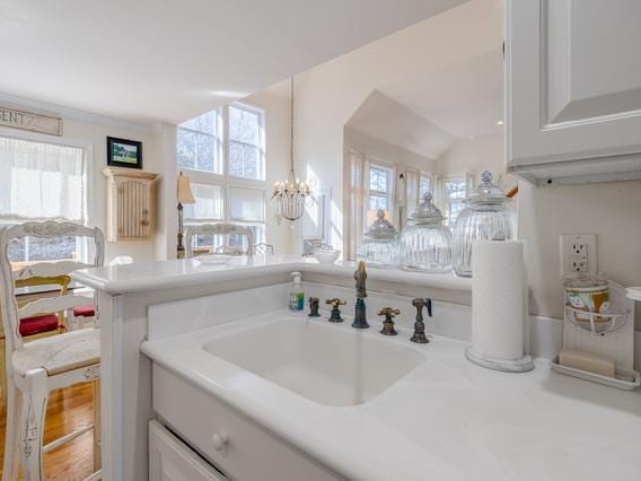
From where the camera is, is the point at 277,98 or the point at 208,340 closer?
the point at 208,340

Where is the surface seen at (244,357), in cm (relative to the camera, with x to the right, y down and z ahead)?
(-26, 39, 109)

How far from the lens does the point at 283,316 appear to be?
1.26 m

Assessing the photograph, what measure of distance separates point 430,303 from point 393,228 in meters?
0.39

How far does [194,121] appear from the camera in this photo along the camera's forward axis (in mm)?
4751

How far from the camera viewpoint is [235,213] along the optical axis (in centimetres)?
521

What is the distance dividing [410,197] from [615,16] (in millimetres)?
6347

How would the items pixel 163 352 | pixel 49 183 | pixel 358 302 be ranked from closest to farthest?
pixel 163 352 → pixel 358 302 → pixel 49 183

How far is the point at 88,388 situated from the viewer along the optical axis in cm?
243

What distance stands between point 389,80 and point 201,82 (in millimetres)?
2767

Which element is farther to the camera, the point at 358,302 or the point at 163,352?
the point at 358,302

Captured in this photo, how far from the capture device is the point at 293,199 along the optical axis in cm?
514

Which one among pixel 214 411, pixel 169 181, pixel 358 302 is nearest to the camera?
pixel 214 411

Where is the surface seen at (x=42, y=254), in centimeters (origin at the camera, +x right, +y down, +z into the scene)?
(-284, 14, 325)

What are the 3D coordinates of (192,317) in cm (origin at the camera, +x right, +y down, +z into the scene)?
(-42, 25, 106)

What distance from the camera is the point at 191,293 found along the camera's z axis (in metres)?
1.08

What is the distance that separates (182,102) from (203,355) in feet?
10.4

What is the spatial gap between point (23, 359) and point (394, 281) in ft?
4.94

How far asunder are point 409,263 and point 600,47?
767 millimetres

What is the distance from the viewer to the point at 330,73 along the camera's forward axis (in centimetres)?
526

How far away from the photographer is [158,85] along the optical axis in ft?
9.45

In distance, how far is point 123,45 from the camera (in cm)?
226
